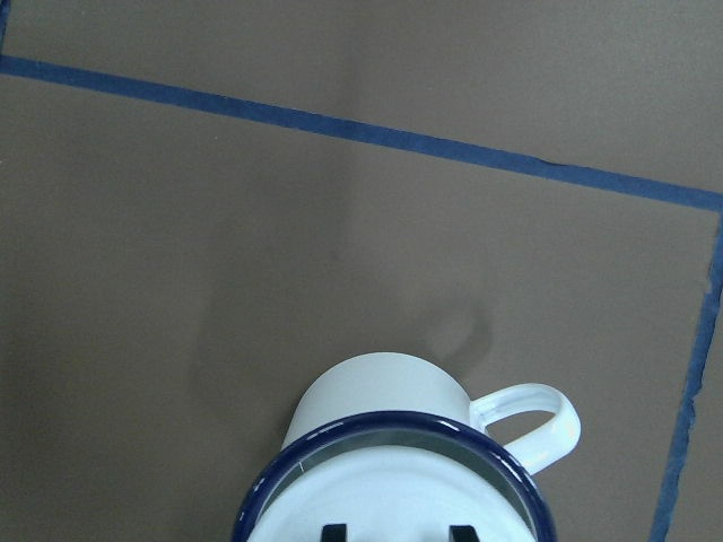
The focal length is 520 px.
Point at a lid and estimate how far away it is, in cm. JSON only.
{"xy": [402, 477], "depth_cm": 16.7}
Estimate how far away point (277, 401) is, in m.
0.277
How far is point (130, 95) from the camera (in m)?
0.272
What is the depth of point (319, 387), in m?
0.261
